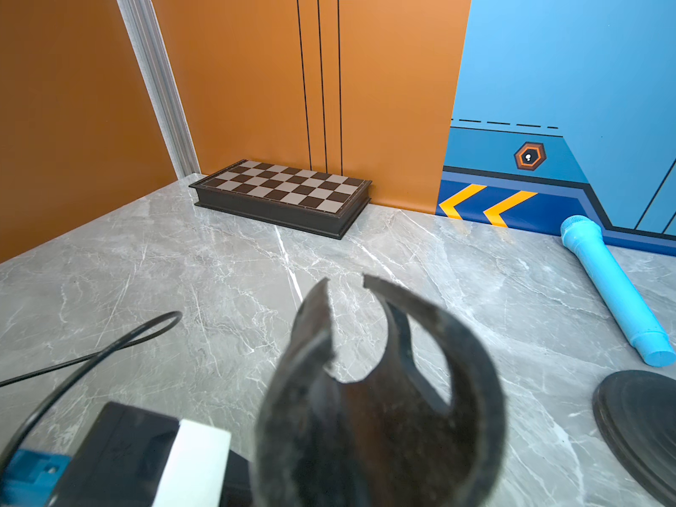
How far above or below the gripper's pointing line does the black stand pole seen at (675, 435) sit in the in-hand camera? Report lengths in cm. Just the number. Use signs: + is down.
13.3

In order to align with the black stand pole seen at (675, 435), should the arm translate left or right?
right

